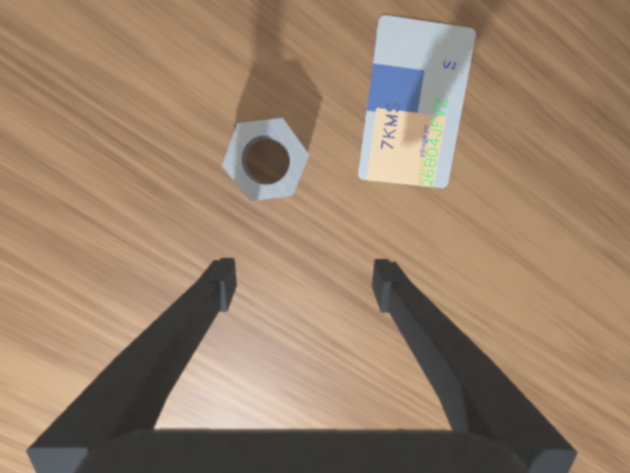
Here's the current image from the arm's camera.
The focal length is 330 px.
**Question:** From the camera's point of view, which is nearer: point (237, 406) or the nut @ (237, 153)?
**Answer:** Should be the nut @ (237, 153).

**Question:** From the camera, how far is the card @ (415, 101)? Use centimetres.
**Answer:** Its depth is about 18.7 cm.

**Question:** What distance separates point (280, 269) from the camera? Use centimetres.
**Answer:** Around 20.0 cm.

